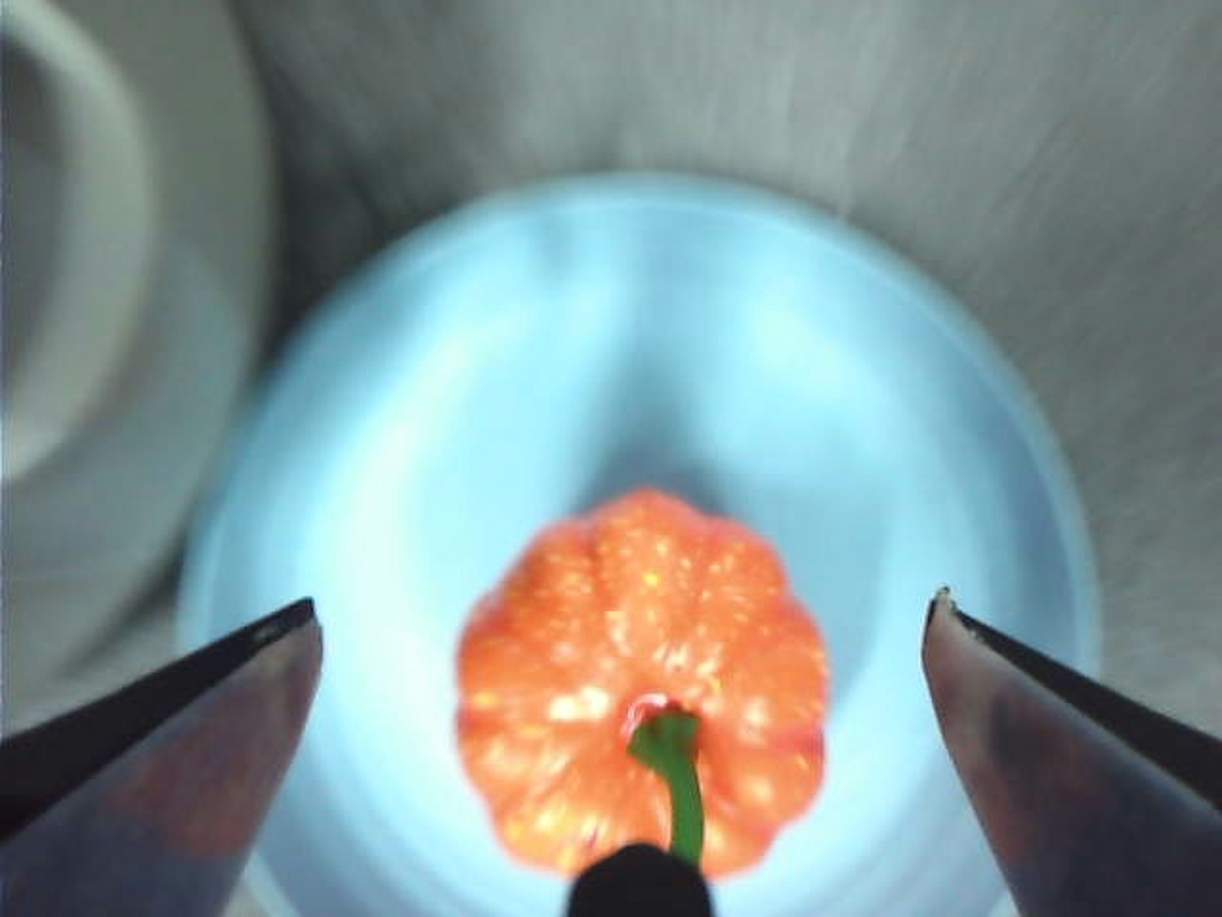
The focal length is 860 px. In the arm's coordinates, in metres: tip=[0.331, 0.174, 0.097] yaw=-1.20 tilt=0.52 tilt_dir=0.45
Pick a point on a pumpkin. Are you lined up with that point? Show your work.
Pumpkin: pixel (644, 690)
Going straight down, the gripper lands at: (630, 615)
Error right in the picture ≈ 0.002 m
Error up in the picture ≈ -0.014 m
Picture right, in the arm's axes = (cos(yaw), sin(yaw)) = (cos(-1.20), sin(-1.20)) = (0.362, -0.932)
Picture up, in the arm's axes = (-sin(yaw), cos(yaw)) = (0.932, 0.362)
Move = error right · picture right + error up · picture up = 0.002 · (0.362, -0.932) + (-0.014) · (0.932, 0.362) = (-0.012, -0.007) m
Goal = tip + move = (0.331, 0.174) + (-0.012, -0.007) = (0.319, 0.167) m
Length of the move = √((-0.012)² + (-0.007)²) = 0.014 m
Lined up (within 0.02 m)? 0.014 < 0.02, so yes
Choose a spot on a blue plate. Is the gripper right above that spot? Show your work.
Blue plate: pixel (480, 383)
Going straight down, the gripper lands at: (630, 615)
Error right in the picture ≈ -0.041 m
Error up in the picture ≈ 0.057 m
Picture right, in the arm's axes = (cos(yaw), sin(yaw)) = (cos(-1.20), sin(-1.20)) = (0.362, -0.932)
Picture up, in the arm's axes = (-sin(yaw), cos(yaw)) = (0.932, 0.362)
Move = error right · picture right + error up · picture up = -0.041 · (0.362, -0.932) + 0.057 · (0.932, 0.362) = (0.038, 0.059) m
Goal = tip + move = (0.331, 0.174) + (0.038, 0.059) = (0.369, 0.233) m
Length of the move = √(0.038² + 0.059²) = 0.070 m
Lined up (within 0.02 m)? 0.070 ≥ 0.02, so no
